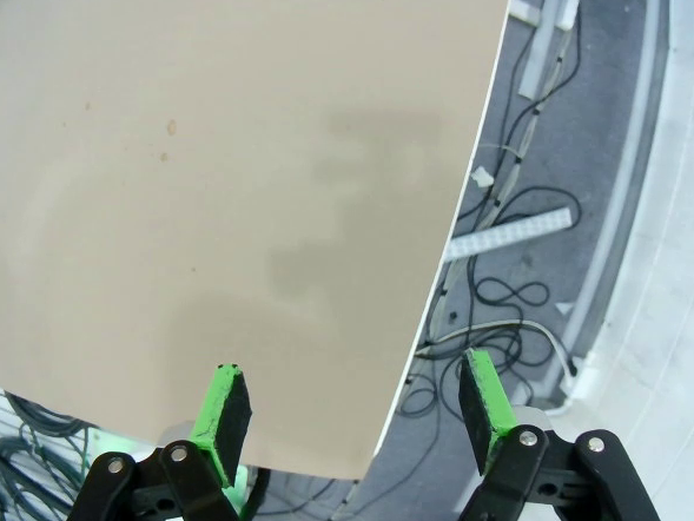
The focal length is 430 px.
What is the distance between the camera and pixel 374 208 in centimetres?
32.5

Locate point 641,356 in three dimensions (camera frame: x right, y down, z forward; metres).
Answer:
(0.979, 0.310, 1.156)

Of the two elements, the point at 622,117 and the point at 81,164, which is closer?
the point at 81,164

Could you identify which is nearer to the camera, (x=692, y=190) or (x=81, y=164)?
(x=81, y=164)

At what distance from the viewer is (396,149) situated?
0.313 meters

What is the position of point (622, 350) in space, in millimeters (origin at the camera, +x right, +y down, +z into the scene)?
(970, 309, 1261)

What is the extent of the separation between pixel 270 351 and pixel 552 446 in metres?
0.284

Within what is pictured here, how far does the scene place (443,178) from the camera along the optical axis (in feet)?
1.060

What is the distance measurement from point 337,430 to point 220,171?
0.836 ft

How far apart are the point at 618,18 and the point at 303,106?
1502 millimetres

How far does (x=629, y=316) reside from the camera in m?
1.267

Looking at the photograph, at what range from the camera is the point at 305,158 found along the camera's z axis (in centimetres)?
30.9

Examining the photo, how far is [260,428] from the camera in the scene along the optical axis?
0.374m

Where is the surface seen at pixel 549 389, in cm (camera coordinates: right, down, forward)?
(81.0, 51.0, 152.0)

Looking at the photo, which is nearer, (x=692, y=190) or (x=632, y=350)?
(x=692, y=190)

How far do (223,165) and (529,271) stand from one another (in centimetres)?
128.6

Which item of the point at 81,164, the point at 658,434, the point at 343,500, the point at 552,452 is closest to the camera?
the point at 552,452

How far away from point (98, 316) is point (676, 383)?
1382mm

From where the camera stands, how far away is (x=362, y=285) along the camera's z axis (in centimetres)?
34.2

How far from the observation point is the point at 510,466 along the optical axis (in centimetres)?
8.5

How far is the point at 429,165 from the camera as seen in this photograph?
0.319m

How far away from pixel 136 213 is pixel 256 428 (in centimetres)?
22.1

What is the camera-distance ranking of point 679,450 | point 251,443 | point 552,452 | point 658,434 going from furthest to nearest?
point 658,434 → point 679,450 → point 251,443 → point 552,452
